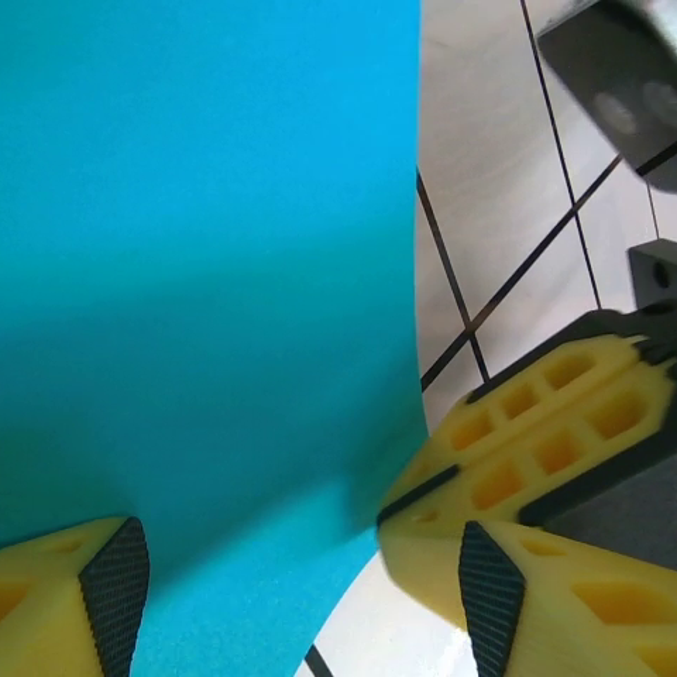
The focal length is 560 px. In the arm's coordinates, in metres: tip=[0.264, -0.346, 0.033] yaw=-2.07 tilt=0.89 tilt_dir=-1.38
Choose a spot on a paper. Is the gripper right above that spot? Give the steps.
Paper: pixel (130, 282)
Spot straight below the gripper: (221, 518)
Gap right in the picture ≈ -0.020 m
Gap up in the picture ≈ 0.046 m
Picture right, in the arm's axes = (cos(yaw), sin(yaw)) = (cos(-2.07), sin(-2.07)) = (-0.479, -0.878)
Picture up, in the arm's axes = (-sin(yaw), cos(yaw)) = (0.878, -0.479)
Move = gap right · picture right + gap up · picture up = -0.020 · (-0.479, -0.878) + 0.046 · (0.878, -0.479) = (0.050, -0.004) m
Target = tip + move = (0.264, -0.346) + (0.050, -0.004) = (0.314, -0.350) m
Length of the move = √(0.050² + (-0.004)²) = 0.050 m
Lined up (within 0.02 m)? 0.050 ≥ 0.02, so no
